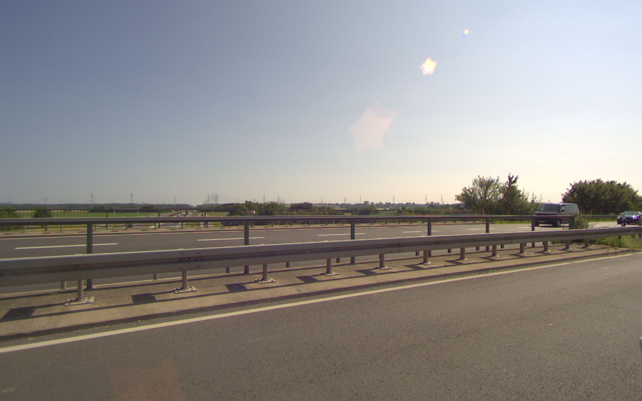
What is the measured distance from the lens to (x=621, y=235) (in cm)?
1260

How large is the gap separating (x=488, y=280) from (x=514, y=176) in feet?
127

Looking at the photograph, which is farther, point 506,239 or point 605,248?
point 605,248

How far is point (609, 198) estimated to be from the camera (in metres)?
51.7

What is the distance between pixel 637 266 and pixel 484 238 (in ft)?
11.7

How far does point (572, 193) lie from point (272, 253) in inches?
2417

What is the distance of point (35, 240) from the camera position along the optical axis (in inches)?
519

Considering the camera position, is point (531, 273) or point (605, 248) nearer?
point (531, 273)

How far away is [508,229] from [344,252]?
7190mm

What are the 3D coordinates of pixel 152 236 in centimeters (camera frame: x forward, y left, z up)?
(1473, 719, -149)

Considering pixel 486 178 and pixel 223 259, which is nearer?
pixel 223 259

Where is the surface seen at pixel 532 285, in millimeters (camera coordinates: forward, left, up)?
(6293, -3833, -1487)

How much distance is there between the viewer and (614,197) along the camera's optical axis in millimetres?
52219

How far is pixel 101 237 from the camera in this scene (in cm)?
1422

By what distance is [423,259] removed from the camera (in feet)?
26.3

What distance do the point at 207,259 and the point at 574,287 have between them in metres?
6.36

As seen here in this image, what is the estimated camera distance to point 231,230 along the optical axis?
59.8ft

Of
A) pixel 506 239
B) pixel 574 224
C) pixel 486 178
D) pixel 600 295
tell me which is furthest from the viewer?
pixel 486 178

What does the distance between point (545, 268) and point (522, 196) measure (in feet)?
123

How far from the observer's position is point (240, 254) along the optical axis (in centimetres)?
549

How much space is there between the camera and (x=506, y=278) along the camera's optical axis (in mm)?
6657

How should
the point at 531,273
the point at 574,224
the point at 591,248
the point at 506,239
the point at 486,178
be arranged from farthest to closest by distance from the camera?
the point at 486,178 > the point at 574,224 > the point at 591,248 > the point at 506,239 > the point at 531,273

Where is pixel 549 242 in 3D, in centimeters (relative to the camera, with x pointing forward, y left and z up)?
(1206, -794, -142)
